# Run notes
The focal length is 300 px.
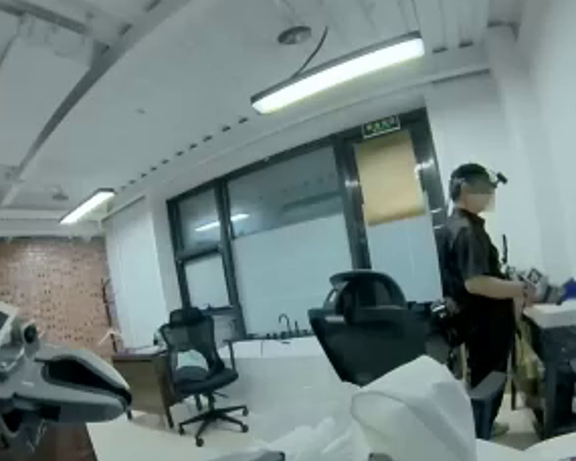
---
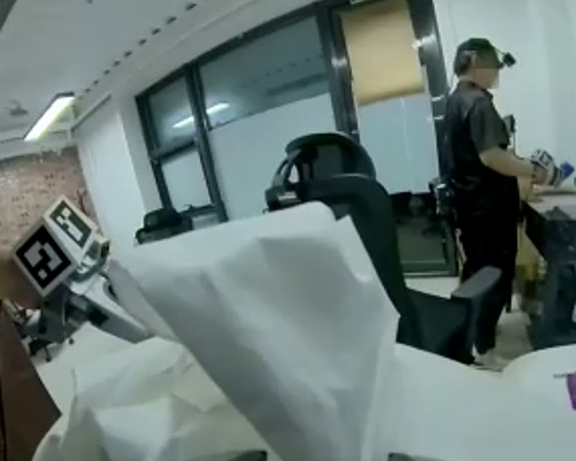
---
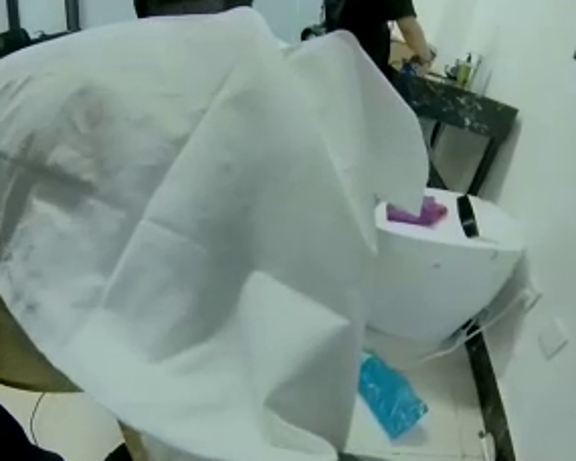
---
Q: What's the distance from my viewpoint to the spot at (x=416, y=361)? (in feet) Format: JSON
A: {"result_ft": 3.3}
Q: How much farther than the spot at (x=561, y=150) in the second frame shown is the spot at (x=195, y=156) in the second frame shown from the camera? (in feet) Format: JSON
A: {"result_ft": 7.4}
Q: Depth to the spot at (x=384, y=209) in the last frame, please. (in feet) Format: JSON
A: {"result_ft": 3.1}
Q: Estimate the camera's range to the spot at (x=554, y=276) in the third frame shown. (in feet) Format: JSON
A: {"result_ft": 2.3}
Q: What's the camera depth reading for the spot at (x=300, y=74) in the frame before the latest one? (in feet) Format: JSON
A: {"result_ft": 9.4}
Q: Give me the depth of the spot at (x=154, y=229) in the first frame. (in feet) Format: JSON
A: {"result_ft": 13.6}
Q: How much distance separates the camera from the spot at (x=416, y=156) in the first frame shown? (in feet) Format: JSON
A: {"result_ft": 9.3}
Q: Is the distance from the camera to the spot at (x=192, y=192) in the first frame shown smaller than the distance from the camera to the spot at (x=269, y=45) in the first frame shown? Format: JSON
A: {"result": false}
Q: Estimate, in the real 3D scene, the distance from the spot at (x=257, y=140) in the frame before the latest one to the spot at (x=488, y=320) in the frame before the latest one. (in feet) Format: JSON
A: {"result_ft": 8.9}
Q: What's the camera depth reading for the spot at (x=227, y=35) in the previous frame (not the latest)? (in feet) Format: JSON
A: {"result_ft": 9.8}
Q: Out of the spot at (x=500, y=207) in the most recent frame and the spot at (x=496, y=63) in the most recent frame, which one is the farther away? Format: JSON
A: {"result": "spot at (x=496, y=63) in the most recent frame"}
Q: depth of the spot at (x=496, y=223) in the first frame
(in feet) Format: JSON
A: {"result_ft": 6.8}
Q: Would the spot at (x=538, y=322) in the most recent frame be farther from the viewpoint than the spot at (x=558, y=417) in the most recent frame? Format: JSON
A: {"result": true}
